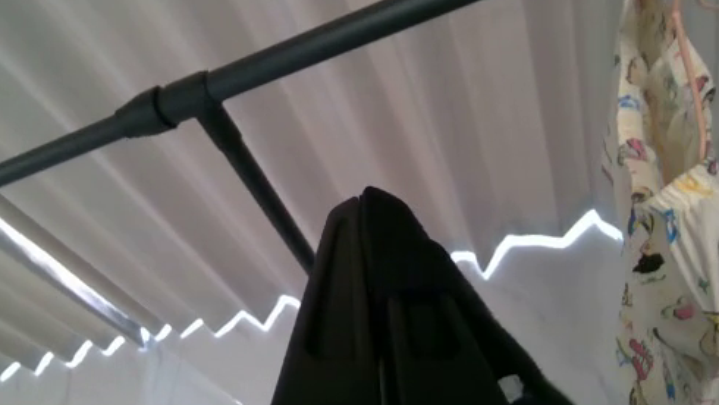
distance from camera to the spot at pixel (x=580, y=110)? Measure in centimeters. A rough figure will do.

106

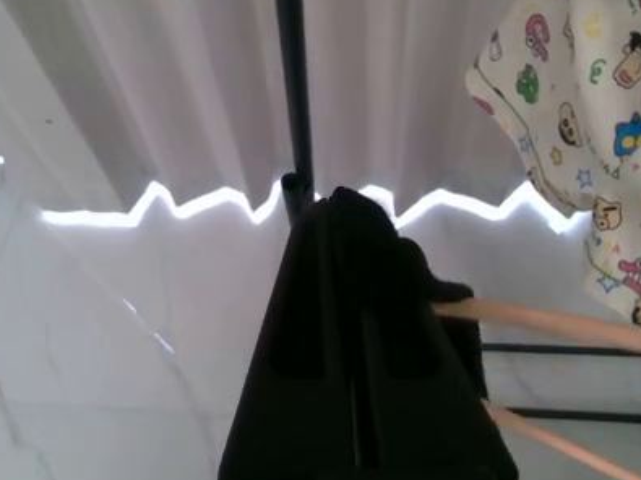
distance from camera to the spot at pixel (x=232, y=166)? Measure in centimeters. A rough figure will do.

135

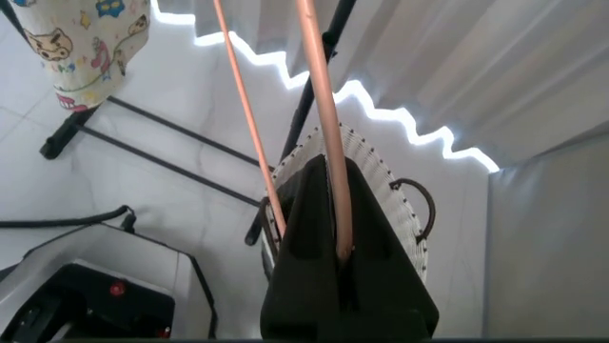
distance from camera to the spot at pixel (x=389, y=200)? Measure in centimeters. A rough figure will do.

77

